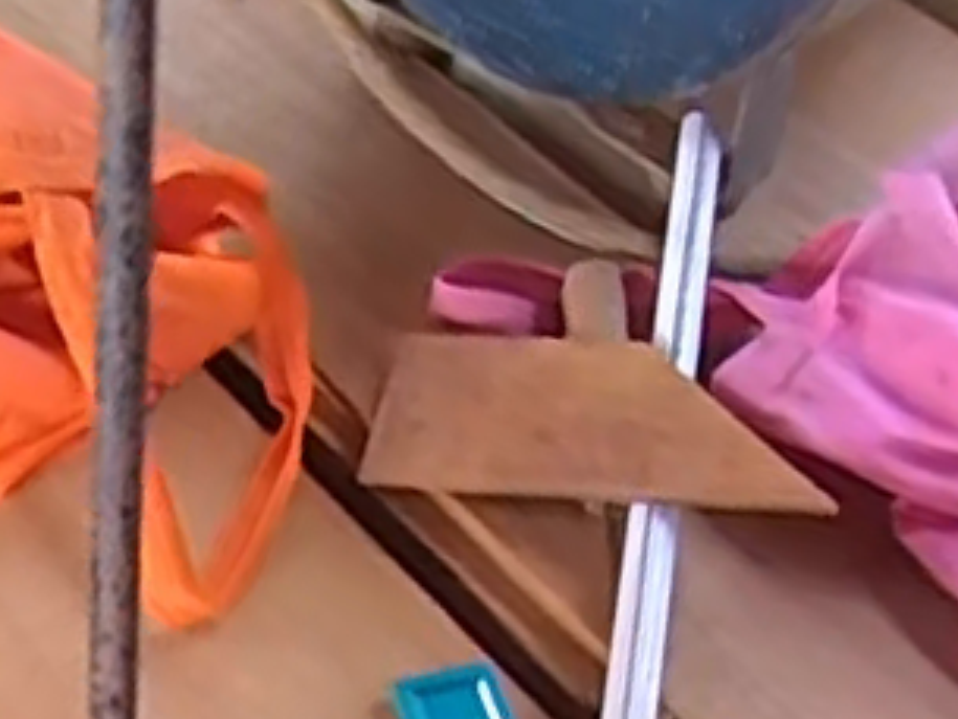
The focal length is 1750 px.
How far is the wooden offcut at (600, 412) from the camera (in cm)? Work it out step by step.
Opposite edges: (360, 475), (836, 503)
True size ≈ 20.1 cm
Size in pixels = √((836 - 360)² + (503 - 475)²) = 477 px
Depth = focal length · true size / size in pixels = 1750 · 20.1 / 477 = 73.7 cm
